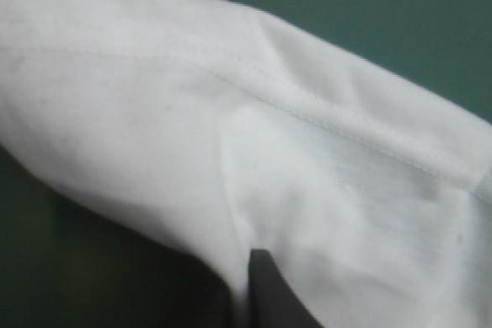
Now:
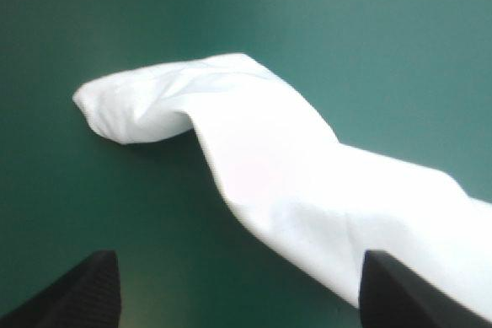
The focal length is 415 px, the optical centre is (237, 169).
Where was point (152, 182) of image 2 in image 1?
out of view
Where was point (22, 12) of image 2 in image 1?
out of view
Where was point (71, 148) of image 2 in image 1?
out of view
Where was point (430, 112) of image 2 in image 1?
out of view
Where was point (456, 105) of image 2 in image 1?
out of view
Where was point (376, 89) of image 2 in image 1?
out of view
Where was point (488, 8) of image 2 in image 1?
out of view
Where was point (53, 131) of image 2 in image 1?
out of view
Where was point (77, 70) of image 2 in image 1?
out of view
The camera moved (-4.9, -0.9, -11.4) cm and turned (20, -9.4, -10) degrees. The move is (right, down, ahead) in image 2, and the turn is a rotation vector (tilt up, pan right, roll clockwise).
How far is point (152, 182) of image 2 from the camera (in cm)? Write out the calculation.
Match in image 1: out of view, so can't triangulate
Depth by eye ≈ 24.7 cm
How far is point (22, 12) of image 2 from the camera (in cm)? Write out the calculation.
Match in image 1: out of view, so can't triangulate
Depth by eye ≈ 27.8 cm
